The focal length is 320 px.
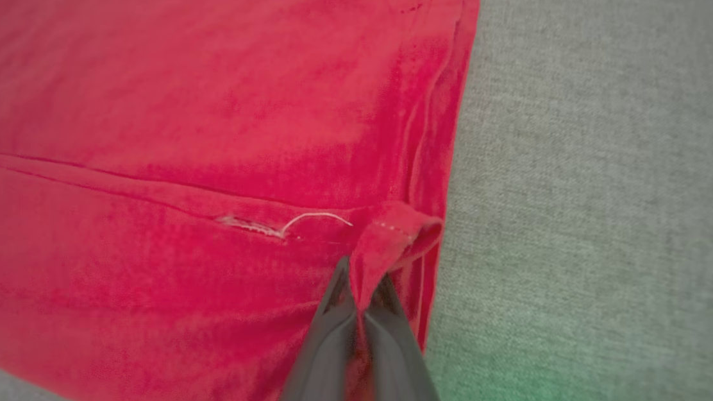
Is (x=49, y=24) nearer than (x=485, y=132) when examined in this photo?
No

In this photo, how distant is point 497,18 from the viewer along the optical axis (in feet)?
0.416

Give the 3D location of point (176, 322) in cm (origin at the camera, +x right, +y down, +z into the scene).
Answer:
(-5.4, 3.7, 9.3)

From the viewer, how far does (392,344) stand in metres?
0.065

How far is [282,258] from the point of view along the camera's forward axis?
9.4cm

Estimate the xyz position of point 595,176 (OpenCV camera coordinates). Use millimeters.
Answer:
(77, -8, 100)

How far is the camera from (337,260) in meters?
0.093

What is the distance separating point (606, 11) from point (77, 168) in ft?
0.708

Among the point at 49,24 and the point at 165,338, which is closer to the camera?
the point at 165,338

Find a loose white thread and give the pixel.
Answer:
(312,213)

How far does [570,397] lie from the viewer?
8.1cm

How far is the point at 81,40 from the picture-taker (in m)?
0.143

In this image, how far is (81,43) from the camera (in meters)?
0.143

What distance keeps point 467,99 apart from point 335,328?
0.089 metres

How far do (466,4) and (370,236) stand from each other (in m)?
0.107

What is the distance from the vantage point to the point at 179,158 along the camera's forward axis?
0.109m

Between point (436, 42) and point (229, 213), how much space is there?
0.317 feet
